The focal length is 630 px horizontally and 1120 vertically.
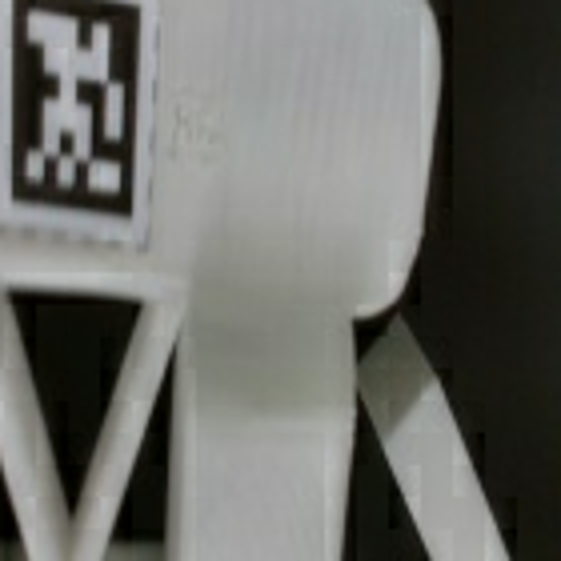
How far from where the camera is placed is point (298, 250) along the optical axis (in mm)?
118

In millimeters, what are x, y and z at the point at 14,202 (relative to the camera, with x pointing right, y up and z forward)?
(-47, 8, 109)

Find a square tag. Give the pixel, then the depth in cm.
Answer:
[70,90], 10.4 cm

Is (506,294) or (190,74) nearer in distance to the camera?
(190,74)

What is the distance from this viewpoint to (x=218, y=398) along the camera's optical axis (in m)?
0.13

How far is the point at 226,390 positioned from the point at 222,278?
0.01 metres

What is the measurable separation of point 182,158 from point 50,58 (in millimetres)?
24

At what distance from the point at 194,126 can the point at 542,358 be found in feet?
0.58

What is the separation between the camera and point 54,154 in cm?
10.7

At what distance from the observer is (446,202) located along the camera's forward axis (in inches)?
8.71

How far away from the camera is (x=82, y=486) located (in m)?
0.21

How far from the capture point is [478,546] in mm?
214

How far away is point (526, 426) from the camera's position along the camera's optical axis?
0.25 metres

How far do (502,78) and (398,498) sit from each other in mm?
92

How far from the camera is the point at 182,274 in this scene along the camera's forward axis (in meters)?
0.12

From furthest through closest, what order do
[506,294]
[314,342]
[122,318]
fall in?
1. [506,294]
2. [122,318]
3. [314,342]

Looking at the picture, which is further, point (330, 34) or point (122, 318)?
point (122, 318)

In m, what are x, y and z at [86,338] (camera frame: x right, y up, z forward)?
(-0.063, -0.011, 0.202)
